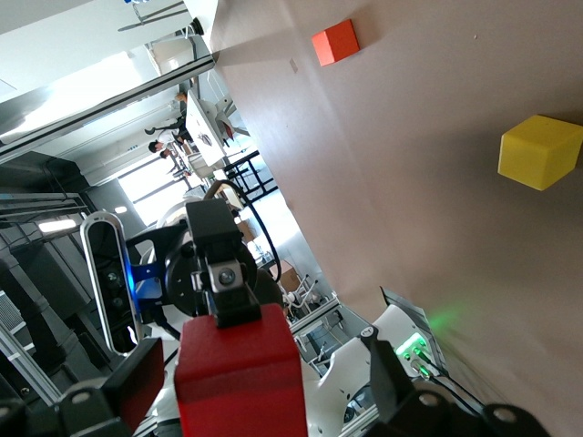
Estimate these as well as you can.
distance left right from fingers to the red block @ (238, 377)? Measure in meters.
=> left: 0.013 meters
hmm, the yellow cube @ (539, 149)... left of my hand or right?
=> right
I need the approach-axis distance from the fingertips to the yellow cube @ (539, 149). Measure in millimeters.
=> roughly 164 millimeters
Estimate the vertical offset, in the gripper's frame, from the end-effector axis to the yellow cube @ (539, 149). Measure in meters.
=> up: 0.105 meters
